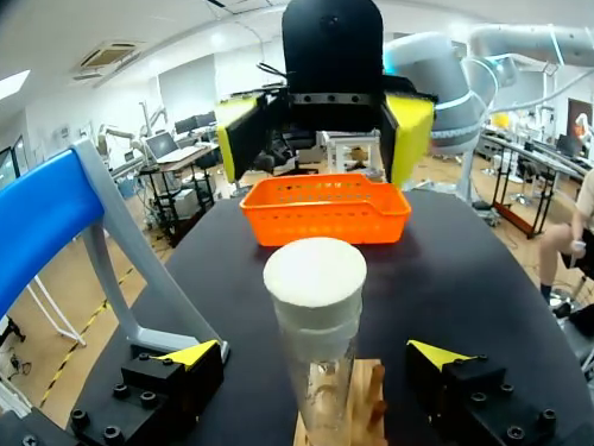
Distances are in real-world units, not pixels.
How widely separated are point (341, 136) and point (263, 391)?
1.637 m

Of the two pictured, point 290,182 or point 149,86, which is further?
point 149,86

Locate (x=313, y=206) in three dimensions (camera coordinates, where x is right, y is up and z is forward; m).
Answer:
(0.025, 0.027, 0.401)

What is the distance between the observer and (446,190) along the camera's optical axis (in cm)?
215.2

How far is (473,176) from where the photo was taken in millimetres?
3012

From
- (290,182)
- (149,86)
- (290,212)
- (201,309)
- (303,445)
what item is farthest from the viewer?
(149,86)

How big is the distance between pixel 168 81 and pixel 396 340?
260.92 inches

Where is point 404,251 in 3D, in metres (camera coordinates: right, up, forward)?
(0.186, -0.047, 0.408)

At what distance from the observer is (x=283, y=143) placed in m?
2.518

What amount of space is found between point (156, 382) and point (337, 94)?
0.178 m

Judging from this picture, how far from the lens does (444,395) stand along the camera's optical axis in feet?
0.181

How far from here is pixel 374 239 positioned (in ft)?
1.410

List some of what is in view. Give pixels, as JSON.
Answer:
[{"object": "tube", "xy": [317, 389]}, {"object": "stopper", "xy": [315, 282]}]

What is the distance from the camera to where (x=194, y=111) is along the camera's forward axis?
5127mm

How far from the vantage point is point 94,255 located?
20.6 cm

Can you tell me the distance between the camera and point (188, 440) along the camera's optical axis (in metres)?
0.165

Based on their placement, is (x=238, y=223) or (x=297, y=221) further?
(x=238, y=223)

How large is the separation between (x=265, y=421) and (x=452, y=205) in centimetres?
61.2
